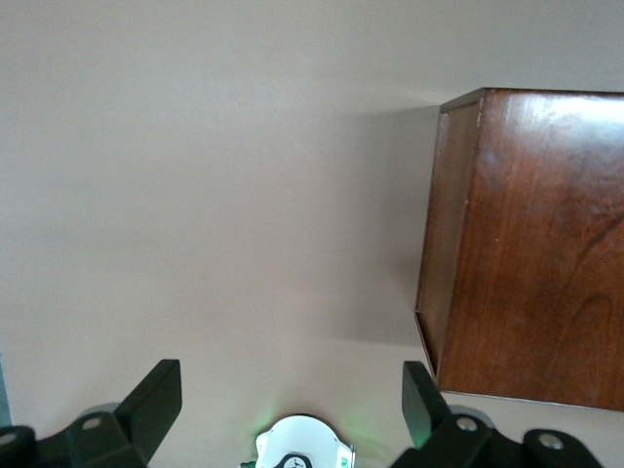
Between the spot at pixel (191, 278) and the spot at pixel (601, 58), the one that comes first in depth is the spot at pixel (601, 58).
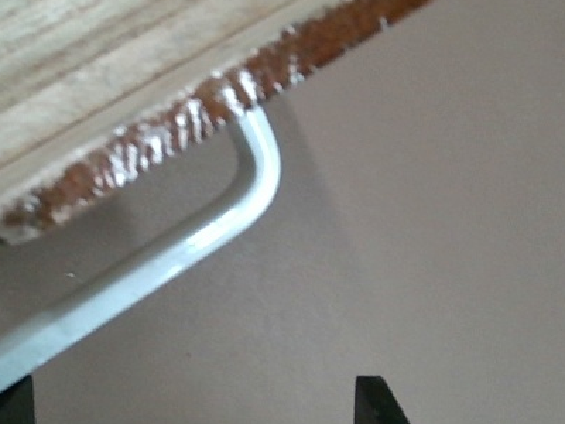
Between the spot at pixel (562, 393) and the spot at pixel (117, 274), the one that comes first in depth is the spot at pixel (117, 274).
